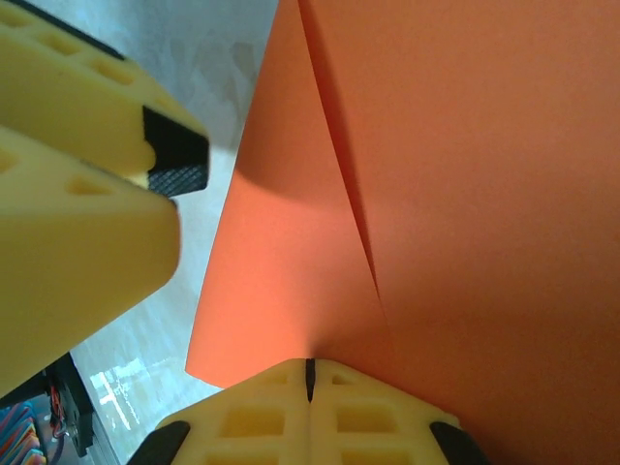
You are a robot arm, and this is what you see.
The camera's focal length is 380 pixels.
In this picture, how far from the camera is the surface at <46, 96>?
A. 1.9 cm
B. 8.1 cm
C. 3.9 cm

B. 8.1 cm

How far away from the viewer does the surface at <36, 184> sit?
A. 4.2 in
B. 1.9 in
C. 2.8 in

B. 1.9 in

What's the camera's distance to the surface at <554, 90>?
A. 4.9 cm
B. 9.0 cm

A. 4.9 cm

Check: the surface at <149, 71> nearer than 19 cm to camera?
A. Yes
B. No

A. Yes

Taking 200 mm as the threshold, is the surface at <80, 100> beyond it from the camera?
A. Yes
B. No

B. No

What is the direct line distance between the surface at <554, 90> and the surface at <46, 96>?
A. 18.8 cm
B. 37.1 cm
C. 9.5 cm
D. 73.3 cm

C. 9.5 cm

